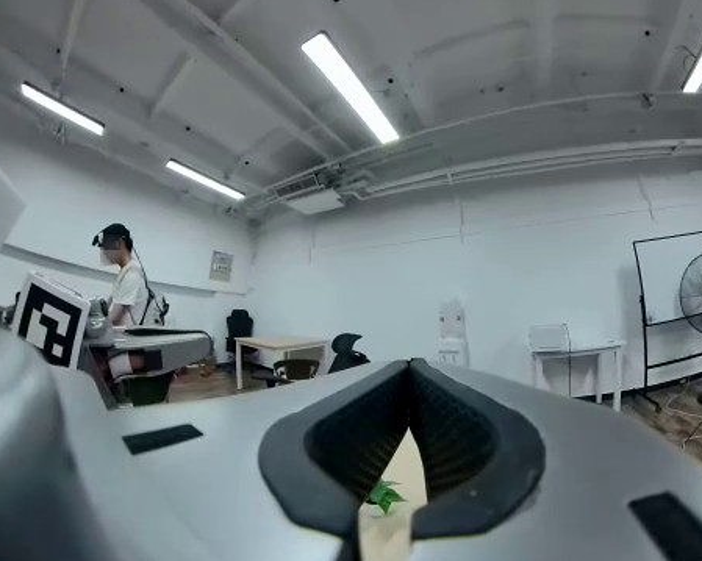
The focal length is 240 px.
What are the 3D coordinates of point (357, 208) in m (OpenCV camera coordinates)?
(0.073, -1.128, 3.648)

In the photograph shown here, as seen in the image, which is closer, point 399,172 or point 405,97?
point 405,97

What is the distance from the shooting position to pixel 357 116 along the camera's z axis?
2.53m

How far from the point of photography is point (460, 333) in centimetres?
242.9

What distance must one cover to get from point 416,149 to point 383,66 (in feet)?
3.54

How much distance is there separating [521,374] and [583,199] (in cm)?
218.2

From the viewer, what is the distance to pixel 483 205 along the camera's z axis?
2497 millimetres

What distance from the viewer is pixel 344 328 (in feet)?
11.41

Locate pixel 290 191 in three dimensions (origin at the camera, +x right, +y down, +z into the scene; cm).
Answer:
(-92.9, -126.7, 335.8)

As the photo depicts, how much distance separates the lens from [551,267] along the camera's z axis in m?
1.98

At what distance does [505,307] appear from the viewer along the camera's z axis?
225.6 cm

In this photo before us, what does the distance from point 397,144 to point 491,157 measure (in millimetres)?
1273

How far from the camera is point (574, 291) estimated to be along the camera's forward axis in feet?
5.96

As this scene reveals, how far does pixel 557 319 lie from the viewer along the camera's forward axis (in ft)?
6.27

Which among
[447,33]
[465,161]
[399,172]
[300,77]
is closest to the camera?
[447,33]

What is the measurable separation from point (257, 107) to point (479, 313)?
3.57m

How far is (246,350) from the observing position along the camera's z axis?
446.0 cm

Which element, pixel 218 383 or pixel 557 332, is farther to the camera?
pixel 218 383

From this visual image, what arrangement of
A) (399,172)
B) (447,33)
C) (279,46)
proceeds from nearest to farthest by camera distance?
(447,33)
(279,46)
(399,172)

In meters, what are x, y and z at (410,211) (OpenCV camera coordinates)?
(0.801, -0.949, 3.094)

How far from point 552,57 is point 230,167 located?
4522 millimetres

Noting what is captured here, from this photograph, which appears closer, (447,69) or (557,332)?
(557,332)

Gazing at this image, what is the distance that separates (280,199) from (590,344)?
14.521 feet
